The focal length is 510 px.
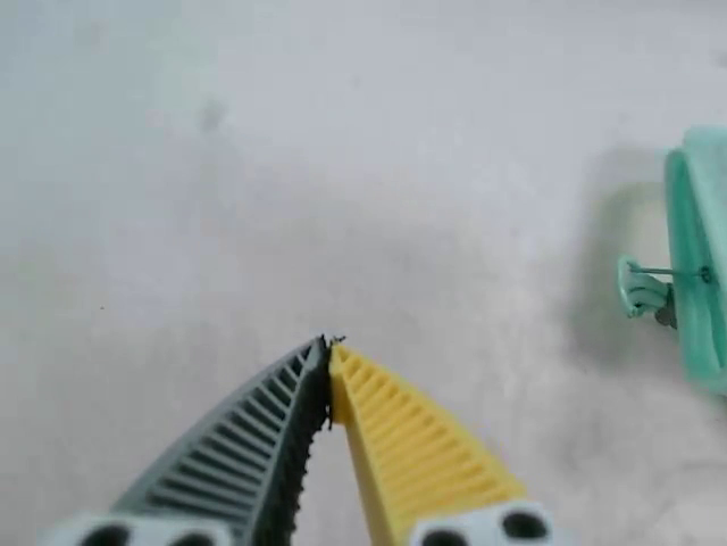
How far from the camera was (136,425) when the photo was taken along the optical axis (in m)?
0.186

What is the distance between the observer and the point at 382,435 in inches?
3.86

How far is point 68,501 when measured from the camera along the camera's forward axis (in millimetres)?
173

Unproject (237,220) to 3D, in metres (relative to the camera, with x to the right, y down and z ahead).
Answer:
(-0.057, -0.025, 0.231)

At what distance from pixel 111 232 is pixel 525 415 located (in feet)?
0.617

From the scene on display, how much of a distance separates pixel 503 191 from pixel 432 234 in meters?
0.043

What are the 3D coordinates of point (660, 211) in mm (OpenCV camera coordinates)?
(137, -30, 238)

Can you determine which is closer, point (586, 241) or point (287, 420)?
point (287, 420)

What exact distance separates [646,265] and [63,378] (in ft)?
0.792

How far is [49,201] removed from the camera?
0.769 feet

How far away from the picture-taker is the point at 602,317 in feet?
0.690

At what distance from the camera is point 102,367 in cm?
19.6

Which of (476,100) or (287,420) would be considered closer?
(287,420)

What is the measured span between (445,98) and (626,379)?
16.3 cm

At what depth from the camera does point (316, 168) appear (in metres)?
0.247

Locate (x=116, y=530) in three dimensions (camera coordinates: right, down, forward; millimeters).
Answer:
(-35, 36, 73)

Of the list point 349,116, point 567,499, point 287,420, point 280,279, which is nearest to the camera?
point 287,420

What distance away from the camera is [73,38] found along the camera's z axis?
291 mm

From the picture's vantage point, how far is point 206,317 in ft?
0.680

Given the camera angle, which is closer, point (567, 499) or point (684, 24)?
point (567, 499)

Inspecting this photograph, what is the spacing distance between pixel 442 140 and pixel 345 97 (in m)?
0.057

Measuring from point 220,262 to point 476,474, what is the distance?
161 mm

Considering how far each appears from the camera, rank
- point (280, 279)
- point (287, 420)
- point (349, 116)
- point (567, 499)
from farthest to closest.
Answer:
point (349, 116), point (280, 279), point (567, 499), point (287, 420)
